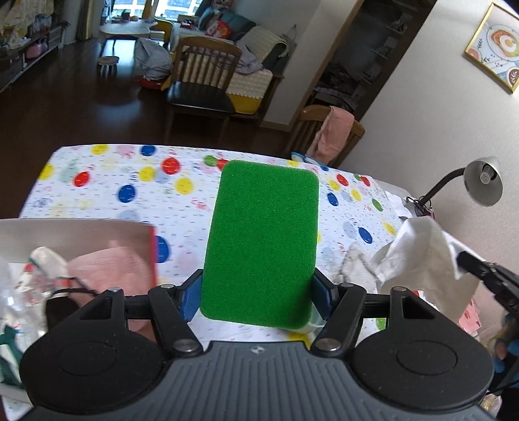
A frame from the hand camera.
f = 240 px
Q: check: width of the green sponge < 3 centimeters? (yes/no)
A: No
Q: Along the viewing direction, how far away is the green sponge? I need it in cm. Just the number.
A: 12.9
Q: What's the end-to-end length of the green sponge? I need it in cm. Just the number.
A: 9.2
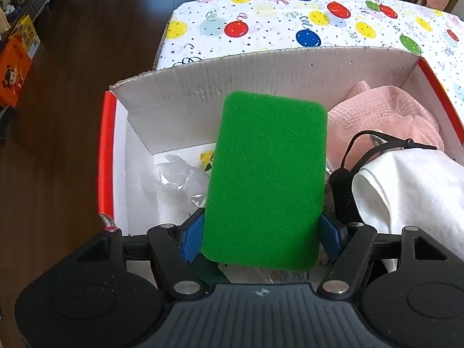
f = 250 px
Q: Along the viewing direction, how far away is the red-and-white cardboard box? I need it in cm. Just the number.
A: 19.3
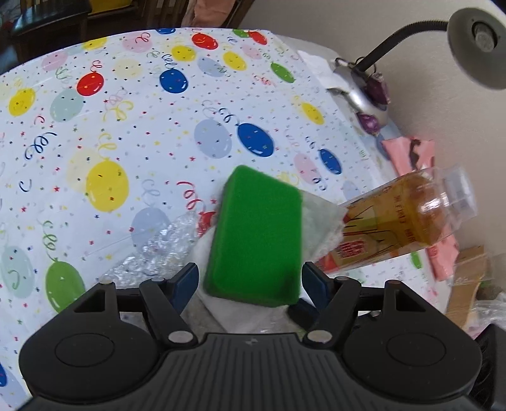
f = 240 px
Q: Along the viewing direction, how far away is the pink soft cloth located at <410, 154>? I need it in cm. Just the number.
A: 46.1
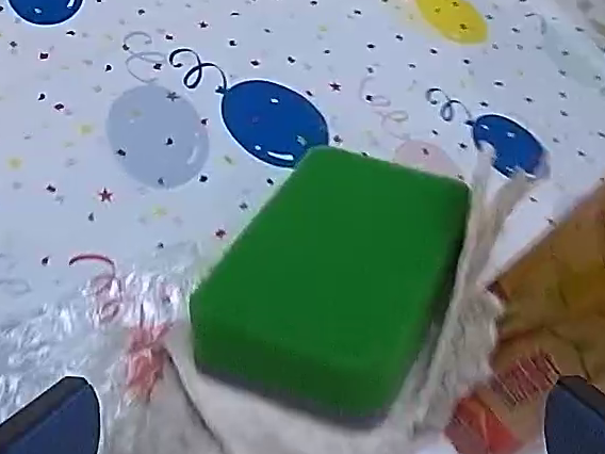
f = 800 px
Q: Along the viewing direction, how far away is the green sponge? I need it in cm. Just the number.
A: 25.0
